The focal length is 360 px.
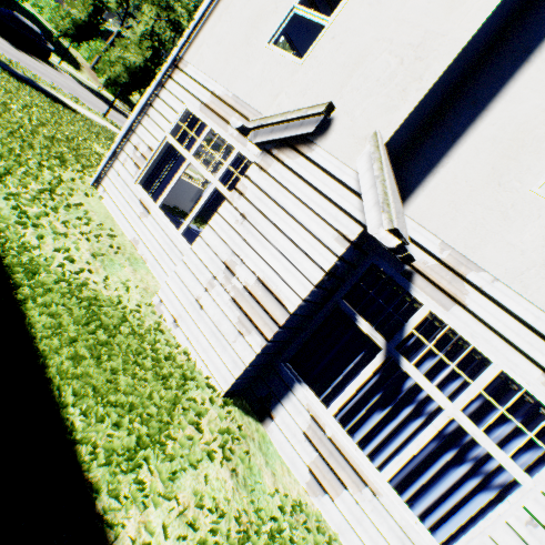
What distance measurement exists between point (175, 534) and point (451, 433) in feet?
10.1

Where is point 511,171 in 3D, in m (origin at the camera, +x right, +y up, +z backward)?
(2.76, 1.17, -3.98)

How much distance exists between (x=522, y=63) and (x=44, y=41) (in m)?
33.0

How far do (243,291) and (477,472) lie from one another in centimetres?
350

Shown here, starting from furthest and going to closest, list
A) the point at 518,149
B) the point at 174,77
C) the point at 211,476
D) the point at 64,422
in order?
the point at 174,77 → the point at 518,149 → the point at 211,476 → the point at 64,422

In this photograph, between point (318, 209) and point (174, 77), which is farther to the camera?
point (174, 77)

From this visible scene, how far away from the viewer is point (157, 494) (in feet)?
9.89

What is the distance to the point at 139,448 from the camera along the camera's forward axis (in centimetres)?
329

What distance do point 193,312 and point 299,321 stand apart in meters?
1.60

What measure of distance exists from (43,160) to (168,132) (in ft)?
8.66

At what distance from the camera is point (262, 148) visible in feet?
17.3

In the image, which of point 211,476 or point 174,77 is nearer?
point 211,476

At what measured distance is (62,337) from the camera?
3.82 meters

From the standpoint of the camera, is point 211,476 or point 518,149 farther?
point 518,149

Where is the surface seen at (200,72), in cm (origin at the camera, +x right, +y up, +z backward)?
(-143, 400, -705)

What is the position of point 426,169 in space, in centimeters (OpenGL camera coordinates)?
(199, 133, -447)

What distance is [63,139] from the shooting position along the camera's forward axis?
1007 cm

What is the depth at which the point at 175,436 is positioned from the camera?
3.72 metres

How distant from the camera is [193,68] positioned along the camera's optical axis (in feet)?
23.6

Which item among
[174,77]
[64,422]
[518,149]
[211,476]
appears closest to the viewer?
[64,422]

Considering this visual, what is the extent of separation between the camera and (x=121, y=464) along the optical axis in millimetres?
3110

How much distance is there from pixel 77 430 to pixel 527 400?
4.48 metres

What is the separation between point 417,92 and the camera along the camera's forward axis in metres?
4.08
